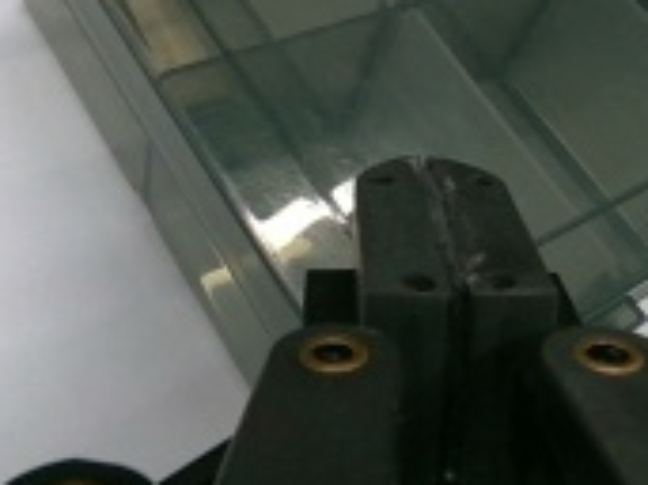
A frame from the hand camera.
Distance of point (293, 28) from the lens? A rough figure will do. Answer in a sentence.
=> That's 141mm.
Distance of point (426, 43) from the lens? A rough figure will do. Answer in a sentence.
=> That's 145mm.
Distance of the box seen at (475, 5) from the lens? A rough figure will do. Answer in a sentence.
=> That's 163mm.
Distance of point (43, 130) from the lens? A rough figure will do. Answer in a sentence.
=> That's 169mm.
Distance of point (437, 471) from the lens? A rough figure will do. Answer in a sentence.
=> That's 86mm.
Distance of point (198, 107) from the lens? A rough figure will do. Answer in a sentence.
=> That's 126mm.
